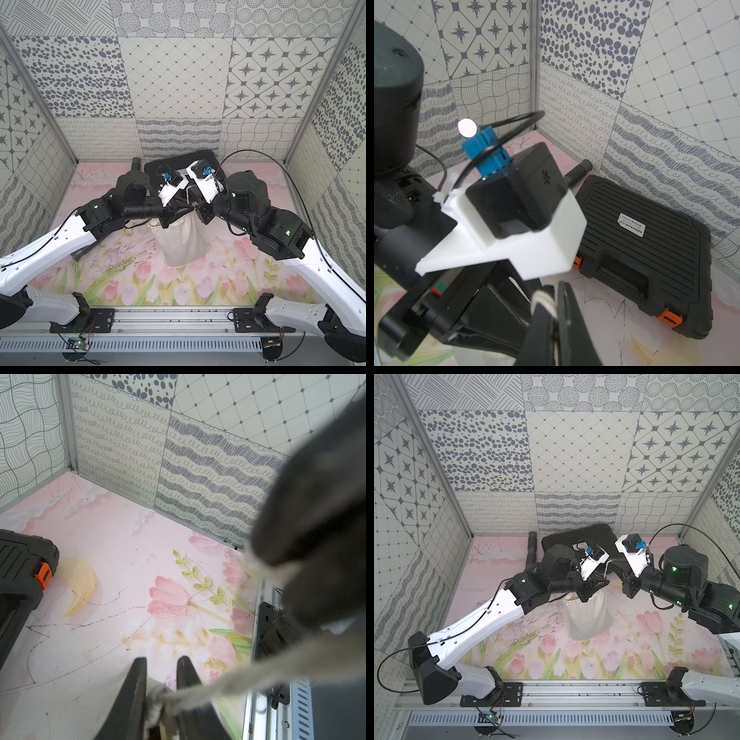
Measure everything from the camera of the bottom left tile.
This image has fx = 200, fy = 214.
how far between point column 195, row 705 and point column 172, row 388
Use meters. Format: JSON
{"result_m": 0.612}

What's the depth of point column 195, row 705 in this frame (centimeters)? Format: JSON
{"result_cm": 6.8}

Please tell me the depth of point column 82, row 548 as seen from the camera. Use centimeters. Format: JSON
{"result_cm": 50.9}

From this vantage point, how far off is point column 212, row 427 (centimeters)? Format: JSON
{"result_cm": 52.9}

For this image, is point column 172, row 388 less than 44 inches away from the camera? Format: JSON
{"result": true}

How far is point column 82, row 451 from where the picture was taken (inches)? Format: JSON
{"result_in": 27.5}

